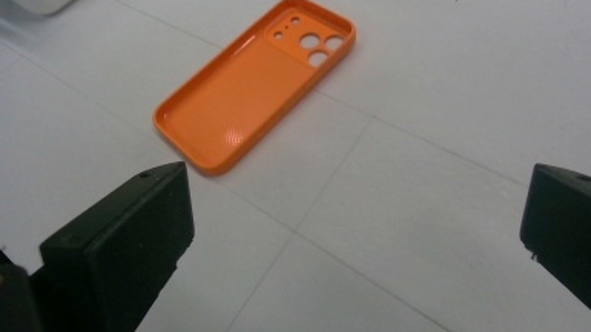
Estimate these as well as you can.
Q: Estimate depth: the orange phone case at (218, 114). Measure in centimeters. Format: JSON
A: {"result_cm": 24.0}
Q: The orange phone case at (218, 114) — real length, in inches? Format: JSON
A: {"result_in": 6.2}
